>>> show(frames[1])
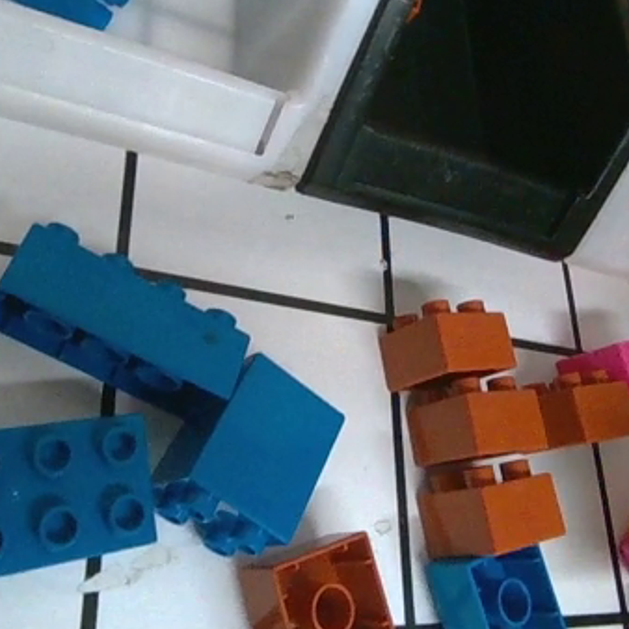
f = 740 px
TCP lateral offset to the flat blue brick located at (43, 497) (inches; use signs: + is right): -2.3
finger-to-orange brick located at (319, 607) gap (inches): 4.9
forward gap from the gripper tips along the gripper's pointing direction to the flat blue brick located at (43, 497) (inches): 2.2
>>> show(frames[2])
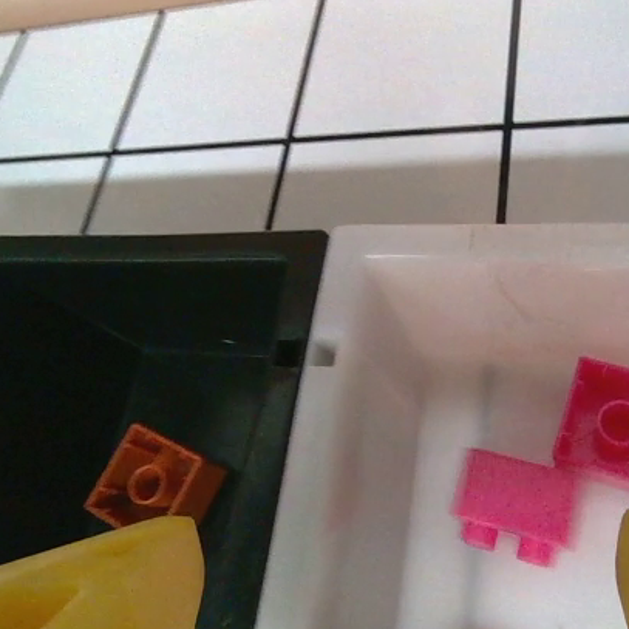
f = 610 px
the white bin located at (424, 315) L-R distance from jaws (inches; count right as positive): 0.3
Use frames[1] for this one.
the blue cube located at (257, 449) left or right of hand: left
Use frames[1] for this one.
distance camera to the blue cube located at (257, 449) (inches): 7.4
